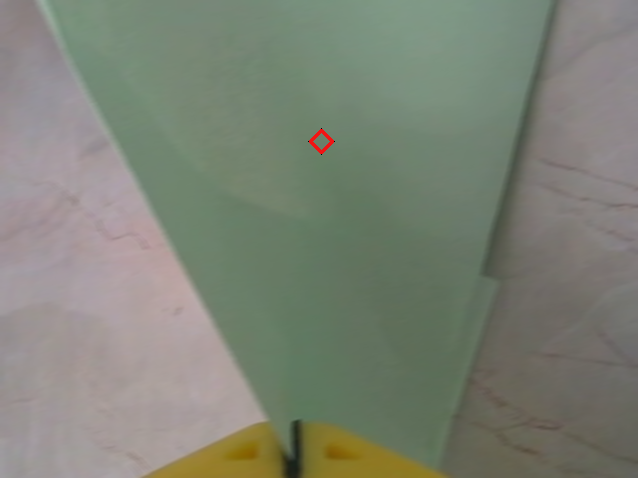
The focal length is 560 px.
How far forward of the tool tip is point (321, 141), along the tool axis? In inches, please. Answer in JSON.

{"estimate_in": 2.1}

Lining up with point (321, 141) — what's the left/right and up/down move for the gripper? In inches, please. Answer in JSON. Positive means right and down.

{"right_in": 0.2, "down_in": -1.5}

